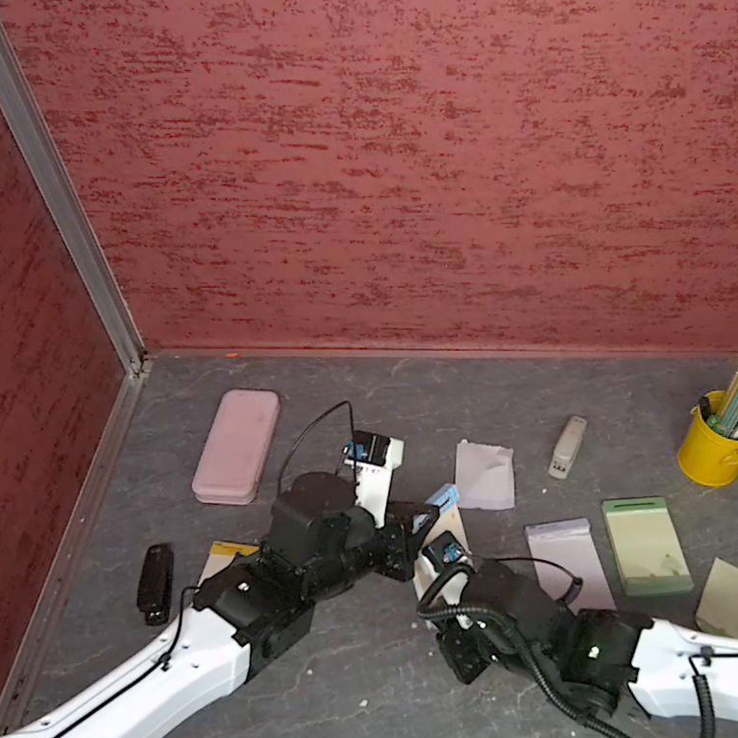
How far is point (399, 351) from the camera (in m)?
1.265
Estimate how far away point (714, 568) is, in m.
0.981
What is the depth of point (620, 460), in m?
1.101
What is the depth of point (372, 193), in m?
1.018
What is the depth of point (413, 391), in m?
1.185
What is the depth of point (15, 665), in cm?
93.9
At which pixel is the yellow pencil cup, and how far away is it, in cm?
(709, 457), 101.8 cm
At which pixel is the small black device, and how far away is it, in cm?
(159, 564), 94.1 cm
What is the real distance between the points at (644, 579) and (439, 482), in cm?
32.5
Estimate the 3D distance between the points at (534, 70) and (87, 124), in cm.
59.7
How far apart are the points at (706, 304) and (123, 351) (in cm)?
100.7
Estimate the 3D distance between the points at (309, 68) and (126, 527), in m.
0.680
